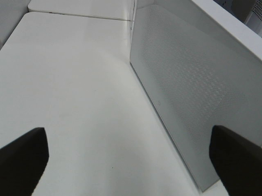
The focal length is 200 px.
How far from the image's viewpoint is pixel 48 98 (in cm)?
45.0

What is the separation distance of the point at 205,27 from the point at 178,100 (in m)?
0.141

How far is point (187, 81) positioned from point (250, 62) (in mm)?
116

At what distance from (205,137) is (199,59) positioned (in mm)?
115

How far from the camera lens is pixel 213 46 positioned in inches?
9.79

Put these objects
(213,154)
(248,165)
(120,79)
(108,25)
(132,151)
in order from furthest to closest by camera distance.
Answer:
(108,25), (120,79), (132,151), (213,154), (248,165)

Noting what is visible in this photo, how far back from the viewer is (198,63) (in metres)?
0.283

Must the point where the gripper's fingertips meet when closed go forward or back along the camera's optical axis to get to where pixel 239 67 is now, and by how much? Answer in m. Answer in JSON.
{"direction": "forward", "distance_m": 0.098}

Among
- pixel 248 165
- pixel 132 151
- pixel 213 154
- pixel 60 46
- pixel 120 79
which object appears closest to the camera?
pixel 248 165

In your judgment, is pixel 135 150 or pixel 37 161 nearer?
pixel 37 161

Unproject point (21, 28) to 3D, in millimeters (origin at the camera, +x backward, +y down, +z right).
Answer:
(-624, -188, -331)

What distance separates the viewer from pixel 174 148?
0.396m

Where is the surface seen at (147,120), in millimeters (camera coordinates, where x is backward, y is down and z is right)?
(-434, 67, 37)

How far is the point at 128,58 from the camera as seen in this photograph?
0.571 meters

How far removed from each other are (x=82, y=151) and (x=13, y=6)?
0.515m

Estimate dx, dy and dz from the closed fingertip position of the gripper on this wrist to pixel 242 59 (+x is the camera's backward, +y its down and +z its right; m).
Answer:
(-0.092, -0.062, 0.117)

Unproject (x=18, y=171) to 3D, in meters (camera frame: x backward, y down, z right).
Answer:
(-0.091, 0.037, -0.050)

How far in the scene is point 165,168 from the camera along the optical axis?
14.46 inches

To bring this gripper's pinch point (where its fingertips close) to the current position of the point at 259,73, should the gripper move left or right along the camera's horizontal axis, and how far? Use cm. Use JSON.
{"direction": "right", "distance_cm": 12.6}

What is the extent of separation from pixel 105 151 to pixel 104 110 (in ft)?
0.315

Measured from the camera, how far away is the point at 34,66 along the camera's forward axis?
516 millimetres

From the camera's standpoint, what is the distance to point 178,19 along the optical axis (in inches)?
12.16

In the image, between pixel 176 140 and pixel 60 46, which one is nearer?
pixel 176 140

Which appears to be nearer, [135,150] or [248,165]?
[248,165]

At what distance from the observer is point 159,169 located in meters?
0.364

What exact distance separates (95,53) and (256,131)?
45.0cm

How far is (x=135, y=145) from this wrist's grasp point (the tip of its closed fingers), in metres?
0.282
